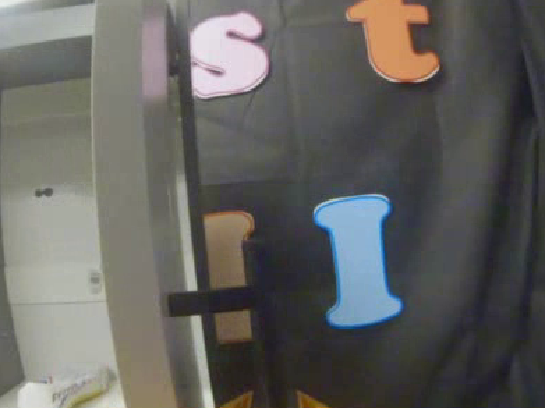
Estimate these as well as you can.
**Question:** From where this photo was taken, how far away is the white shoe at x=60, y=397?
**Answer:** 487 mm.

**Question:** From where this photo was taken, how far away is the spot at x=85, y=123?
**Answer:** 756 mm.

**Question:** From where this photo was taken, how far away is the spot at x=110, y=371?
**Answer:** 690 mm.

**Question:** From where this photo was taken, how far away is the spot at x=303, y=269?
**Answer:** 876 mm.

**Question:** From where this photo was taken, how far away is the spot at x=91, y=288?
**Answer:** 710 mm.

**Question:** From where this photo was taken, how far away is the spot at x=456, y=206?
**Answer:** 805 mm.

